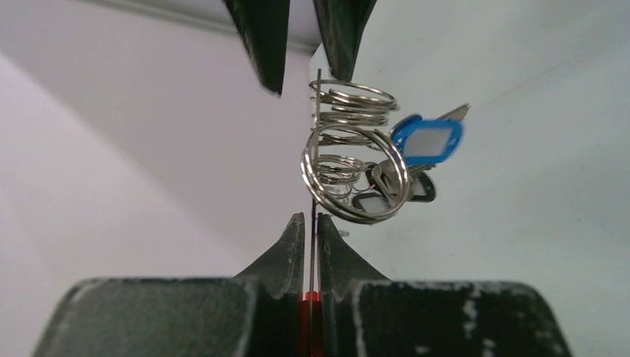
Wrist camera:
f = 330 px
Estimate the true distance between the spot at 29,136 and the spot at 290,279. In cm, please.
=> Close to 80.6 centimetres.
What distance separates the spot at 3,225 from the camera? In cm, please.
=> Looks like 58.8 centimetres.
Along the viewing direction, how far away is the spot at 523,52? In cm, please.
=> It's about 37.2 centimetres away.
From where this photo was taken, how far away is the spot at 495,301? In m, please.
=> Its depth is about 0.033 metres.
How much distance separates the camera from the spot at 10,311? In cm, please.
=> It's roughly 55.9 centimetres from the lens.
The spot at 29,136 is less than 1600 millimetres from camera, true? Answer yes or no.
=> Yes
